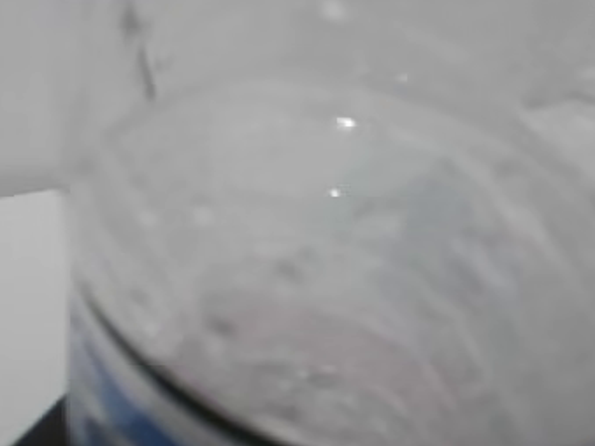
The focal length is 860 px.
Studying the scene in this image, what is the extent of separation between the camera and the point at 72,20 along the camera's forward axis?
349mm

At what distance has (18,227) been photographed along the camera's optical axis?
358mm

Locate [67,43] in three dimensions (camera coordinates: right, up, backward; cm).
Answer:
(-9.5, 7.5, -35.6)

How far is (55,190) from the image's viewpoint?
1.238 ft

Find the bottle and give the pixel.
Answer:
(401, 155)

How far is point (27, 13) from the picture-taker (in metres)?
0.346

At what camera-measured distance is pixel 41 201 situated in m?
0.372

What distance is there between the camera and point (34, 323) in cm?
31.1

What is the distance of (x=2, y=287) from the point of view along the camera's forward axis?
0.329 meters

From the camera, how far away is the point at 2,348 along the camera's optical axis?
0.994 feet
